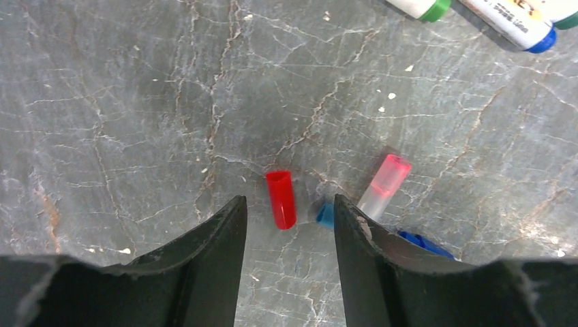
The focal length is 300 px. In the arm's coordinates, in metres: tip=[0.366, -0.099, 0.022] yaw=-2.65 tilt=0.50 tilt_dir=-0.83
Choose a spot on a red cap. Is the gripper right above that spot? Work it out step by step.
Red cap: at (277, 178)
Where the gripper would land: (291, 196)
Offset right in the picture ≈ -0.007 m
Offset up in the picture ≈ 0.010 m
Picture right, in the arm's axes = (cos(yaw), sin(yaw)) = (cos(-2.65), sin(-2.65)) = (-0.882, -0.472)
Picture up, in the arm's axes = (-sin(yaw), cos(yaw)) = (0.472, -0.882)
Move = offset right · picture right + offset up · picture up = -0.007 · (-0.882, -0.472) + 0.010 · (0.472, -0.882) = (0.011, -0.006) m
Goal = tip + move = (0.366, -0.099) + (0.011, -0.006) = (0.377, -0.105) m
Length of the move = √(0.011² + (-0.006)²) = 0.013 m
Lined up (within 0.02 m)? 0.013 < 0.02, so yes
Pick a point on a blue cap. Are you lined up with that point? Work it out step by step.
Blue cap: at (546, 43)
Where the gripper would land: (291, 196)
Offset right in the picture ≈ 0.099 m
Offset up in the picture ≈ 0.074 m
Picture right, in the arm's axes = (cos(yaw), sin(yaw)) = (cos(-2.65), sin(-2.65)) = (-0.882, -0.472)
Picture up, in the arm's axes = (-sin(yaw), cos(yaw)) = (0.472, -0.882)
Move = offset right · picture right + offset up · picture up = 0.099 · (-0.882, -0.472) + 0.074 · (0.472, -0.882) = (-0.052, -0.112) m
Goal = tip + move = (0.366, -0.099) + (-0.052, -0.112) = (0.314, -0.211) m
Length of the move = √((-0.052)² + (-0.112)²) = 0.123 m
Lined up (within 0.02 m)? 0.123 ≥ 0.02, so no
